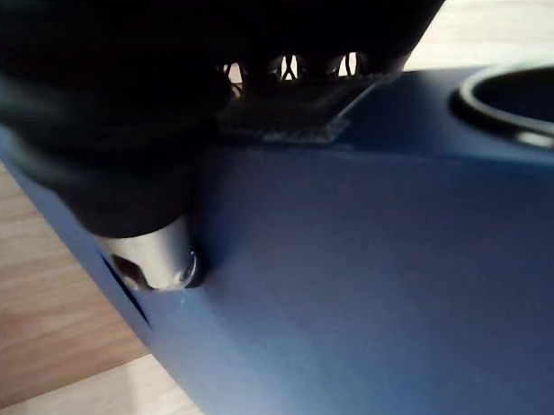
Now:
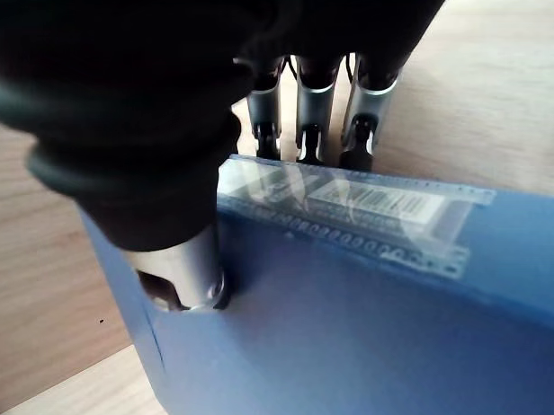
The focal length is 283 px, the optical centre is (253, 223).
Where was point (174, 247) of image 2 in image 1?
on the gripper
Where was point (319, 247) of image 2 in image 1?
moved
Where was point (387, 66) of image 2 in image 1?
on the gripper
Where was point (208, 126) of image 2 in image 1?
on the gripper
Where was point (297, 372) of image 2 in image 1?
out of view
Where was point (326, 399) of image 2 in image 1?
out of view
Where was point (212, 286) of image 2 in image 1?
on the gripper
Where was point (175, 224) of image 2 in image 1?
on the gripper
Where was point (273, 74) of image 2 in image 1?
on the gripper
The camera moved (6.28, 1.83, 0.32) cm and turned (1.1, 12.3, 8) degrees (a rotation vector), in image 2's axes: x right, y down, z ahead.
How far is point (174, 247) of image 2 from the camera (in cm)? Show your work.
Match in image 1: it moves with the camera, so can't triangulate
Depth ≈ 7.2 cm
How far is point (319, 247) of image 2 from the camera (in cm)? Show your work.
Match in image 1: it moved, so can't triangulate
Depth ≈ 7.2 cm
